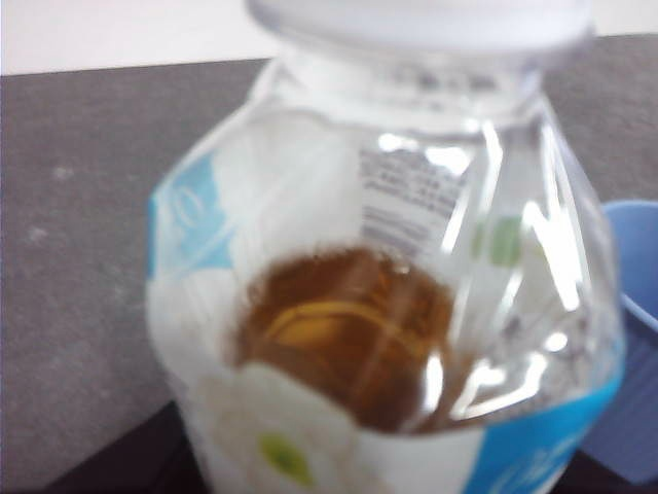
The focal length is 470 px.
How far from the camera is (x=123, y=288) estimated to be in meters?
0.277

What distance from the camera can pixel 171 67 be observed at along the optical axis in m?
0.534

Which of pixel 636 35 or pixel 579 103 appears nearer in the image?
pixel 579 103

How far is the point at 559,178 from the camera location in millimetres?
416

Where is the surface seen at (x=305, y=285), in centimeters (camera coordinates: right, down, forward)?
(-1.9, 2.4, 29.1)

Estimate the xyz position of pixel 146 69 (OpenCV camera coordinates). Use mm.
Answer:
(-212, -198, 522)

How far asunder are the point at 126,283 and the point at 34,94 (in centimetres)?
29.6

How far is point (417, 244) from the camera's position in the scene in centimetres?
33.0

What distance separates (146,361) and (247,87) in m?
0.356

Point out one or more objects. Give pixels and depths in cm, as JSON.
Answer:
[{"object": "bottle", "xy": [381, 298], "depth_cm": 28.5}]

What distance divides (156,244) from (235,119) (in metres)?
0.185

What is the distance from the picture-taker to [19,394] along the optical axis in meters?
0.221

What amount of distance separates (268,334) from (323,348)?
36mm

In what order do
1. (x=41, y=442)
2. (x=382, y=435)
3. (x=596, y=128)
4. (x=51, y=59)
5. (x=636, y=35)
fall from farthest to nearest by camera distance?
(x=636, y=35) > (x=596, y=128) > (x=51, y=59) > (x=41, y=442) > (x=382, y=435)

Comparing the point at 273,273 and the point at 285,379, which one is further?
the point at 273,273

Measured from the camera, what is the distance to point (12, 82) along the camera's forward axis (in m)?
0.470

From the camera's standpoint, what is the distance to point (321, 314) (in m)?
0.265

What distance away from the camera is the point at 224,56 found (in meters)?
0.545
